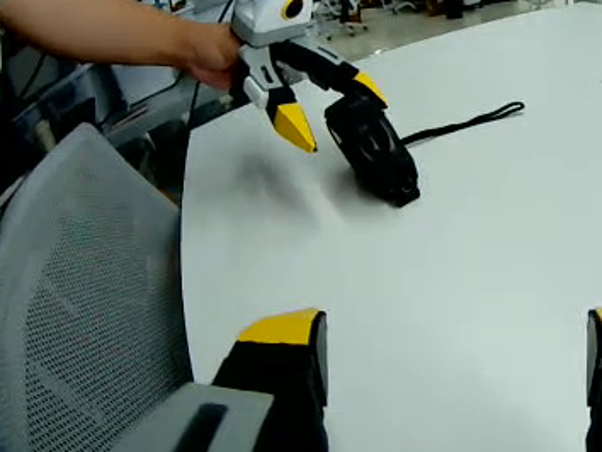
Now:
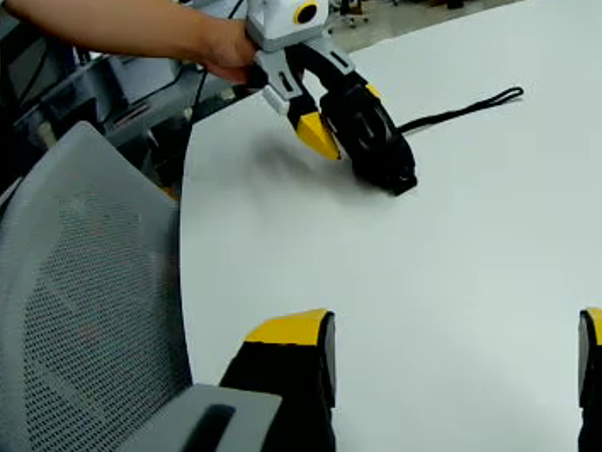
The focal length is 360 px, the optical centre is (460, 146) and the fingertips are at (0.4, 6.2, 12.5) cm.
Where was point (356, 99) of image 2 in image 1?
[361, 111]
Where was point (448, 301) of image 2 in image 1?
[448, 312]
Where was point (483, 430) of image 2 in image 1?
[483, 443]
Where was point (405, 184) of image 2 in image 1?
[408, 195]
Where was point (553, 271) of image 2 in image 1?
[553, 284]
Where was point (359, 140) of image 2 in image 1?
[362, 150]
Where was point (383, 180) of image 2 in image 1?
[386, 192]
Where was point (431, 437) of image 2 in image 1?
[429, 448]
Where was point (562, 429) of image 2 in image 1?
[560, 442]
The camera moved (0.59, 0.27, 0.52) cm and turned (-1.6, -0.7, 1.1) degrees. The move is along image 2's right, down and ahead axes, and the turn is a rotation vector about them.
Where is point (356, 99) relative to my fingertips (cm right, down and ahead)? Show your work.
Match in image 1: (361, 111)
Lens distortion: small
With the camera's turn undone = (361, 111) rotated by (1.6, 0.7, -1.1) degrees = (365, 103)
Parallax in x = 365 − 356 = 9 px, too small to triangulate
Depth by eye ≈ 29.0 cm
Right of the camera ≈ -8.7 cm
Down from the camera ≈ -4.0 cm
From the fingertips = (right, down, depth) − fingertips = (-8.7, -4.0, 29.0) − (0.4, 6.2, 12.5) = (-9.1, -10.2, 16.5) cm
Between the fingers? no
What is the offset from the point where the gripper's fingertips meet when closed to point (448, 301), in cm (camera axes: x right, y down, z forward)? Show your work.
Match in image 1: (448, 312)
Lens distortion: too large to triangulate
Depth by eye ≈ 21.0 cm
Right of the camera ≈ -0.8 cm
Down from the camera ≈ 9.7 cm
From the fingertips = (right, down, depth) − fingertips = (-0.8, 9.7, 21.0) − (0.4, 6.2, 12.5) = (-1.2, 3.5, 8.5) cm
Between the fingers? no
